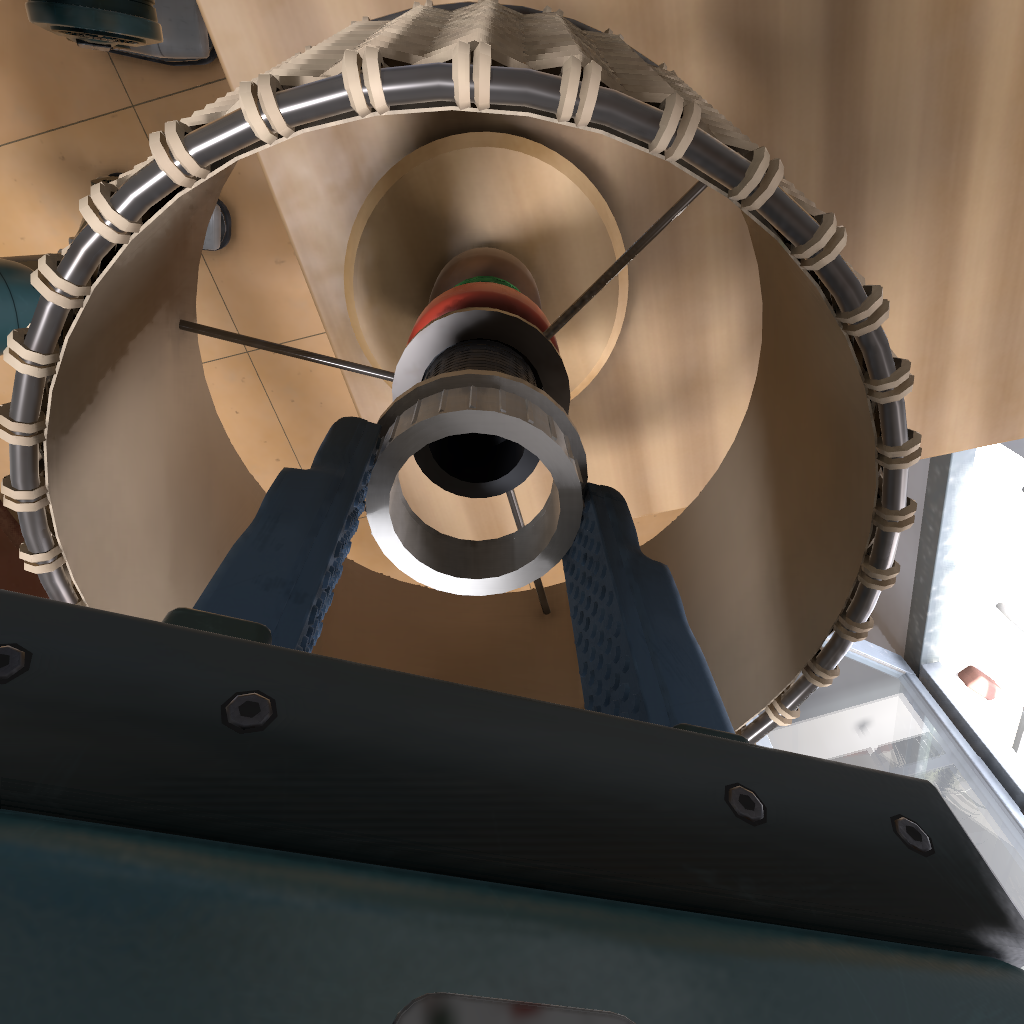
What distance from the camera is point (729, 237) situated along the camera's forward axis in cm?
34.2

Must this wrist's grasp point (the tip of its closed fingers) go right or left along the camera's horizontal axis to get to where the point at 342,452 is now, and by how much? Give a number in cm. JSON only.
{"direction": "left", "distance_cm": 2.5}

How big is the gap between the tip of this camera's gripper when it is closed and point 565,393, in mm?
64

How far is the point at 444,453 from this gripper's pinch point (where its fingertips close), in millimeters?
40

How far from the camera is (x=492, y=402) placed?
0.14 meters

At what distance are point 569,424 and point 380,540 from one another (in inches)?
2.07

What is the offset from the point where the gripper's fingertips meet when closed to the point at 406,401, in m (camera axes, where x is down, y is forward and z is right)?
(-0.020, -0.009, -0.016)

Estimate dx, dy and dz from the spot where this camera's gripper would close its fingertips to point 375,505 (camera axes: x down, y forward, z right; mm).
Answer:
(4, -11, -22)

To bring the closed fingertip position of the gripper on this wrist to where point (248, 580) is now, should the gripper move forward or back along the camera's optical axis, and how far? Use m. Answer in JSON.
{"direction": "back", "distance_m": 0.065}

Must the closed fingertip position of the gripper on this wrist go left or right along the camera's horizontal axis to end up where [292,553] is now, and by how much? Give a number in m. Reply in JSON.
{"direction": "left", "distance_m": 0.025}

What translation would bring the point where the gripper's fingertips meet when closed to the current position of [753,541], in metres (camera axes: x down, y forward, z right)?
(0.015, 0.034, 0.081)

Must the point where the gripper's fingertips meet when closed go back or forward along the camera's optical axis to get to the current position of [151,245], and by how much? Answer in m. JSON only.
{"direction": "back", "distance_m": 0.031}

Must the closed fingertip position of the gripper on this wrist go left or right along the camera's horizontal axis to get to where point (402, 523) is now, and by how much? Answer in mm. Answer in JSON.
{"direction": "left", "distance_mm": 18}

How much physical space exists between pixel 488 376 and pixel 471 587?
0.170 ft

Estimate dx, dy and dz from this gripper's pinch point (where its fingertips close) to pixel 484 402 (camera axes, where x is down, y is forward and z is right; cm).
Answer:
(-1.8, -1.8, 0.3)

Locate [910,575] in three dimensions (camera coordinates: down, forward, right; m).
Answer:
(0.087, 0.851, 0.547)

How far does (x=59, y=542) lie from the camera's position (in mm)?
116

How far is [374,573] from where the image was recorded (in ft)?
0.87

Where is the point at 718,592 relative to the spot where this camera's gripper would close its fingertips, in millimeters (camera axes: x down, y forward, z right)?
(31, 39, 72)

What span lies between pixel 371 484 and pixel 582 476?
52 mm
